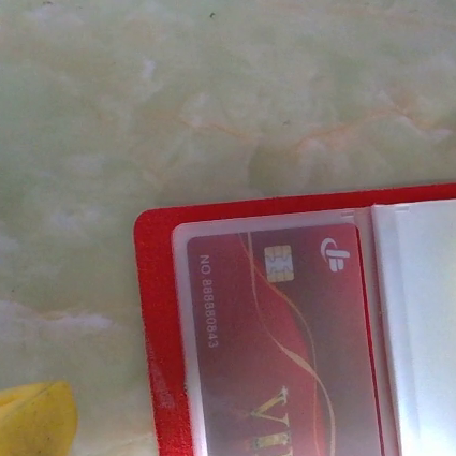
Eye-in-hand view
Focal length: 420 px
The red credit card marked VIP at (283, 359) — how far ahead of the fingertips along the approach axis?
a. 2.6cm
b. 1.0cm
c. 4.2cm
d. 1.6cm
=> a.
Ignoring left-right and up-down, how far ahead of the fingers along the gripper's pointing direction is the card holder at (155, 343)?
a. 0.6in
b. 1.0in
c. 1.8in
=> b.
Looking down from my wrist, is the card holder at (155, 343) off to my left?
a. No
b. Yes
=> b.
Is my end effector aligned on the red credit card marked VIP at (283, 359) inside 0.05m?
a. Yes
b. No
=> a.
